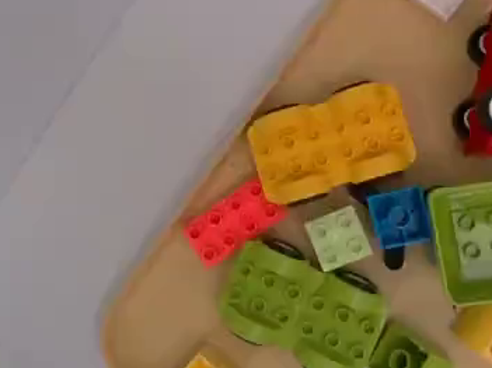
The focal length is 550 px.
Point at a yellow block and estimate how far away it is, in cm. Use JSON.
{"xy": [310, 150], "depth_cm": 34.5}
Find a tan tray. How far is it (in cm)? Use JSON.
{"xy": [372, 34], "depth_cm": 36.9}
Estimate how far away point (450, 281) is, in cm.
30.4
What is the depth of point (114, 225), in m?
0.39
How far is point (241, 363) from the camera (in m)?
0.36
